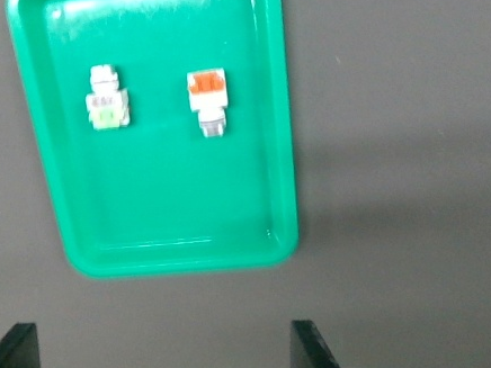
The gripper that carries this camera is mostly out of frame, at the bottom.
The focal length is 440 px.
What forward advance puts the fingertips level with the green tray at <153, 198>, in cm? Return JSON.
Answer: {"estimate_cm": 34.2}
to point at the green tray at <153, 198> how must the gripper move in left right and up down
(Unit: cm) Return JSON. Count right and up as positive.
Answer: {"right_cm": -3.6, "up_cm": 1.8}
